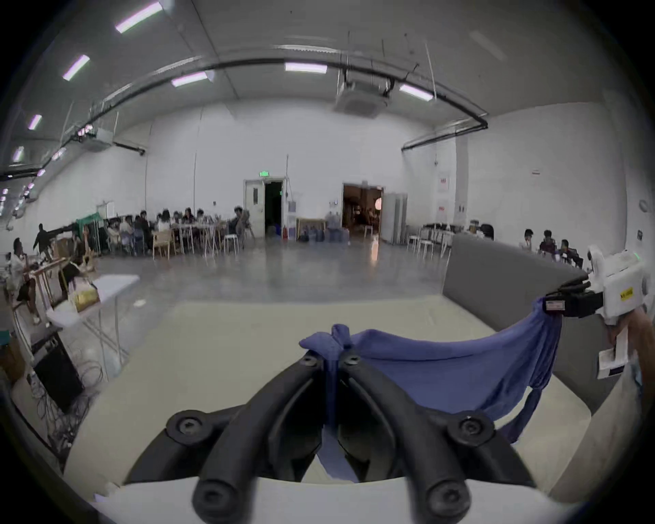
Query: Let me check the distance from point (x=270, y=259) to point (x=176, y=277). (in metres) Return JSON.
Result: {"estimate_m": 2.07}
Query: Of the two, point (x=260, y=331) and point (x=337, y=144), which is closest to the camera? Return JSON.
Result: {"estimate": "point (x=260, y=331)"}
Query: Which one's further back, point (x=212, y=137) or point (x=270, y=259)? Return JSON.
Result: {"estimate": "point (x=212, y=137)"}
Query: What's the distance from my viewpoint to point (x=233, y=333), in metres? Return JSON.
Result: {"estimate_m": 0.88}
